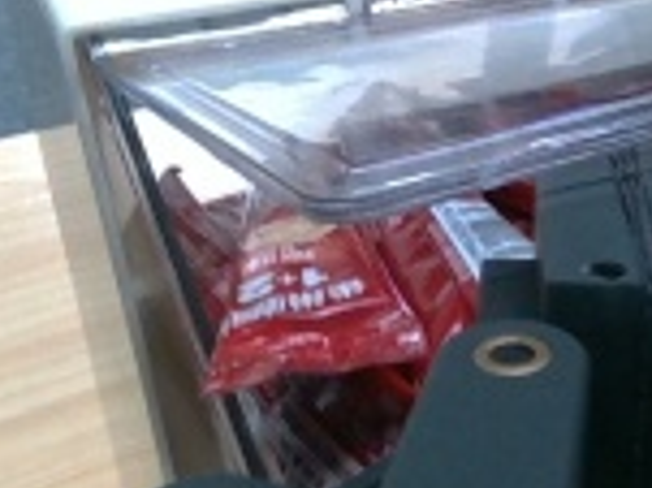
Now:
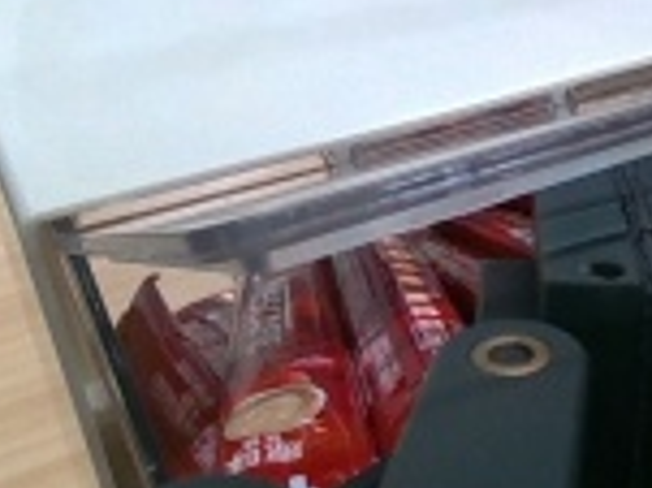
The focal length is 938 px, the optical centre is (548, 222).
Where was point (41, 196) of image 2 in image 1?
[75, 12]
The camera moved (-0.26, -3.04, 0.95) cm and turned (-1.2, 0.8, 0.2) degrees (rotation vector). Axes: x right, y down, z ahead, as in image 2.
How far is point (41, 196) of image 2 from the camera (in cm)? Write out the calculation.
In image 1: (75, 12)
Lens distortion: small
Corrected for the turn = (75, 12) rotated by (1.2, -0.8, -0.2) degrees = (55, -9)
Disparity in y = -9 − 196 = -205 px
Pixels from centre = -9 − 222 = -231 px
Depth = (focal length × move down − pixels from centre × move ahead) ÷ disparity = (938 × (-3.04) − (-231) × 0.95) ÷ (-205) = (-2851.52 − (-219.45)) ÷ (-205) = -2632.07 ÷ (-205) = 12.8 cm
